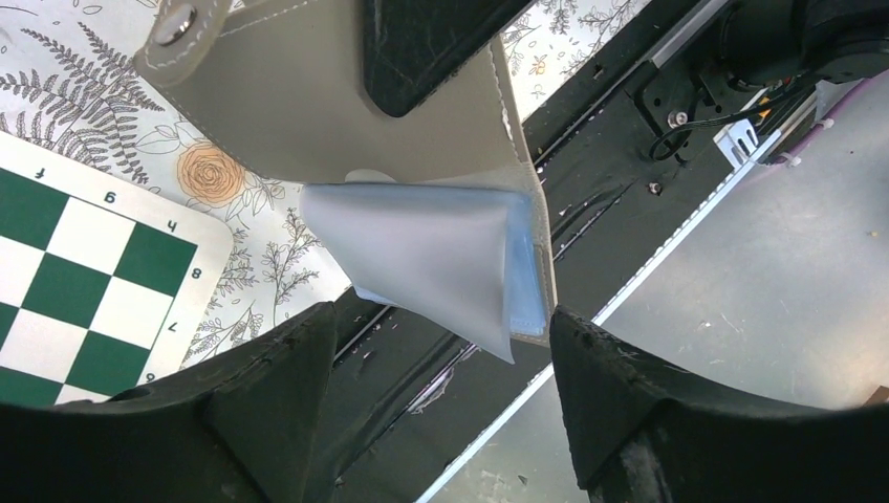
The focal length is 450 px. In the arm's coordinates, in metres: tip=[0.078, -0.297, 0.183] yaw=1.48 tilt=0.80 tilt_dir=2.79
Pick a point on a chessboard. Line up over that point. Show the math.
Chessboard: pixel (112, 256)
Going straight down, the gripper lands at: (428, 302)
Gap right in the picture ≈ -0.164 m
Gap up in the picture ≈ 0.004 m
Picture right, in the arm's axes = (cos(yaw), sin(yaw)) = (cos(1.48), sin(1.48)) = (0.091, 0.996)
Picture up, in the arm's axes = (-sin(yaw), cos(yaw)) = (-0.996, 0.091)
Move = gap right · picture right + gap up · picture up = -0.164 · (0.091, 0.996) + 0.004 · (-0.996, 0.091) = (-0.019, -0.163) m
Goal = tip + move = (0.078, -0.297) + (-0.019, -0.163) = (0.059, -0.460) m
Length of the move = √((-0.019)² + (-0.163)²) = 0.164 m
Lined up to begin with (within 0.02 m)? 0.164 ≥ 0.02, so no
